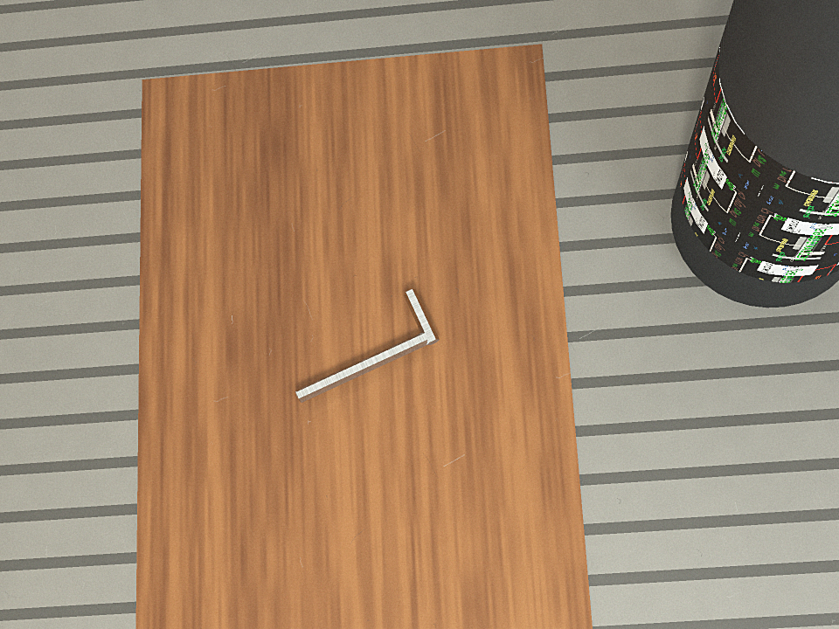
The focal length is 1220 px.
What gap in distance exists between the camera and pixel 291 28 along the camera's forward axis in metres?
0.621

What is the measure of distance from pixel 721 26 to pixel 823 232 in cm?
17.9

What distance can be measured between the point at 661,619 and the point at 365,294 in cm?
19.9

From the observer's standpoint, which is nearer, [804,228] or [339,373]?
[804,228]

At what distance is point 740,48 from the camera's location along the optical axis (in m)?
0.390

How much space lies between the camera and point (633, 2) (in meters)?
0.607

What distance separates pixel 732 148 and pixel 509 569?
0.213 m

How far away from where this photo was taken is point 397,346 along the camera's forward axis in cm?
56.5

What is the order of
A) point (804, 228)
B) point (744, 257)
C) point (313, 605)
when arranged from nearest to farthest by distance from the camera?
point (804, 228)
point (744, 257)
point (313, 605)

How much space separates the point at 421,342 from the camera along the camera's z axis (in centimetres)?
56.4

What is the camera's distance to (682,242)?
559 mm

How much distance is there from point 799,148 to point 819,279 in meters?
0.140

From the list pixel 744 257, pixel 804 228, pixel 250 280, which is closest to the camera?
pixel 804 228

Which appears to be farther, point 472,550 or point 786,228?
point 472,550

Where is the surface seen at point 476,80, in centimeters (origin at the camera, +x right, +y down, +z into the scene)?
(2.8, -11.5, 60.3)

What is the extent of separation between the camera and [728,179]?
1.504ft

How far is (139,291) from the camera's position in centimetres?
59.0

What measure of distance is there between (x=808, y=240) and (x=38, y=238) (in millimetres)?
363

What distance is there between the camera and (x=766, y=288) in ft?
1.751

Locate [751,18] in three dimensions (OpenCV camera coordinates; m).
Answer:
(0.101, -0.090, 0.372)

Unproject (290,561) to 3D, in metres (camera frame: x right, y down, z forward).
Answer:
(-0.058, 0.111, 0.549)

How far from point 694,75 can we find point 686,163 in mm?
96
